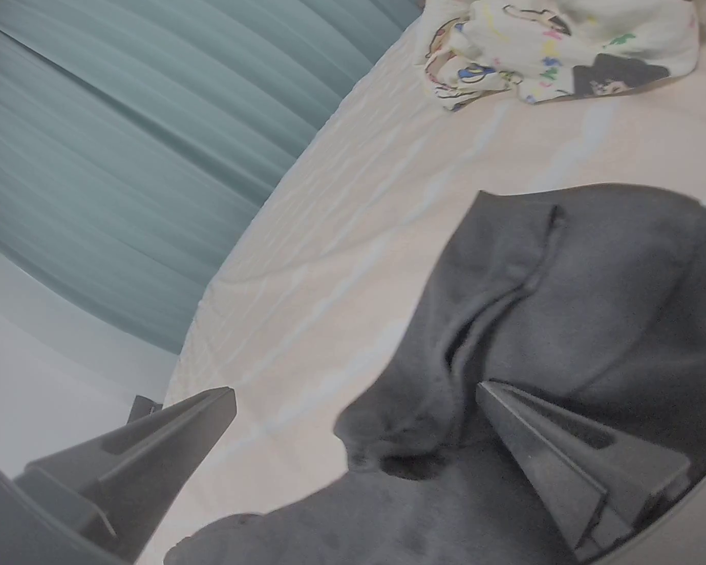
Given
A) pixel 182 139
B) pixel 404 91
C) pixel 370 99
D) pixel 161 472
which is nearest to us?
pixel 161 472

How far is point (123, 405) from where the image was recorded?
1651 mm

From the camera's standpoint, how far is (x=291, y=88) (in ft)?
3.324

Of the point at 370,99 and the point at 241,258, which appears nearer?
the point at 370,99

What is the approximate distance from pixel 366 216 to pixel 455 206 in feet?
0.343

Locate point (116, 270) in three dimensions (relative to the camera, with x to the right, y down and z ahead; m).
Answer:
(-1.643, -0.047, 1.461)

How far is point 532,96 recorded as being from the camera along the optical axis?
0.413 ft

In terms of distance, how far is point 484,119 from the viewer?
169 millimetres

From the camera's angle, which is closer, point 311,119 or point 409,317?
point 409,317

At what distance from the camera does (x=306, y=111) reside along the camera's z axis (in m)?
1.093

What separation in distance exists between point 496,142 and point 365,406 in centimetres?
18.0

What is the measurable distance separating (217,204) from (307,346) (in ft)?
4.541

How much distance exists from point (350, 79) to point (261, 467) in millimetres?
1374

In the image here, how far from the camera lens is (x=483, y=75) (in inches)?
6.28

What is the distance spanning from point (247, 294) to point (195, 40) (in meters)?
1.229

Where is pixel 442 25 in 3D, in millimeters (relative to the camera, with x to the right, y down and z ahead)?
(77, -214, 157)

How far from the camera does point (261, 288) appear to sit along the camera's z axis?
41.4 cm

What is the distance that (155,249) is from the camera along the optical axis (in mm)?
1427

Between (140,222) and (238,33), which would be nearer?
(238,33)

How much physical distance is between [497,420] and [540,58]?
0.605ft

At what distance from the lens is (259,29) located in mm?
811

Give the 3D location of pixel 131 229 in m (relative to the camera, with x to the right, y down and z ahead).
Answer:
(-1.360, -0.296, 1.307)

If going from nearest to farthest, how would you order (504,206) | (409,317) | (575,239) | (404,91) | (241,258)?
(575,239) < (504,206) < (409,317) < (404,91) < (241,258)
